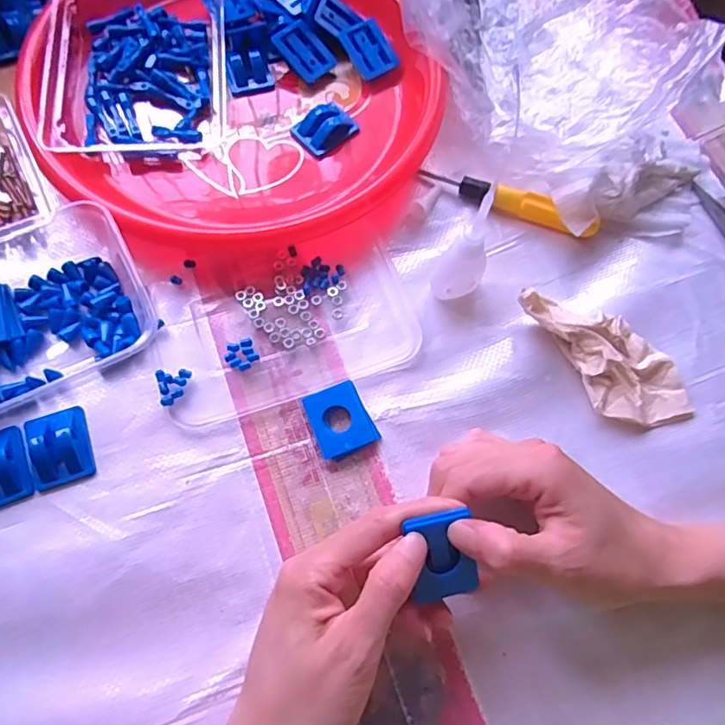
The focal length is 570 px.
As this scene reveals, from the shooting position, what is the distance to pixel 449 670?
305 millimetres

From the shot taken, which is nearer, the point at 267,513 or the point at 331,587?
the point at 331,587

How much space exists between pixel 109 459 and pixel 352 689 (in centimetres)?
19.5

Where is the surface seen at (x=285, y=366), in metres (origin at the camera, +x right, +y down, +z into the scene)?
(-0.050, 0.003, 0.366)

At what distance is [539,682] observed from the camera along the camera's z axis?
306 mm

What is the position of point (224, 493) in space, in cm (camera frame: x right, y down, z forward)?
(-8.2, 7.8, 33.5)

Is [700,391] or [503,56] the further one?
[503,56]

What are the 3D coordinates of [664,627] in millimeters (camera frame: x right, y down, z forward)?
(168, 147, 317)

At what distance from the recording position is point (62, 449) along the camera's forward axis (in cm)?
32.8

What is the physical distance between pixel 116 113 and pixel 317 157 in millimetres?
153

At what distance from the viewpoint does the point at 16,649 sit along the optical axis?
0.973ft

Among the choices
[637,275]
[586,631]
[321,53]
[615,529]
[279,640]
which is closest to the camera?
[279,640]

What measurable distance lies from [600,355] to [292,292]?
201 millimetres

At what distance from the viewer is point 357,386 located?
1.189 ft

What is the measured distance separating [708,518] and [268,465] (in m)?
0.268

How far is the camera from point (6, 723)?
282mm

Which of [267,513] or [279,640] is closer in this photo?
[279,640]

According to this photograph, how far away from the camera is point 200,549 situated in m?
0.322

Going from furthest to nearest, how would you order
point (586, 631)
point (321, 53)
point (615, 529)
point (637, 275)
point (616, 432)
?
1. point (321, 53)
2. point (637, 275)
3. point (616, 432)
4. point (586, 631)
5. point (615, 529)

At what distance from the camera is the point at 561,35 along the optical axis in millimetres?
414

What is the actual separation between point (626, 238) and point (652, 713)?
30.3 cm

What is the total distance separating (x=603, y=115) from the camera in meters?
0.396

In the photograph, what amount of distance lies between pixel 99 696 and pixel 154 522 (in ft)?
0.289
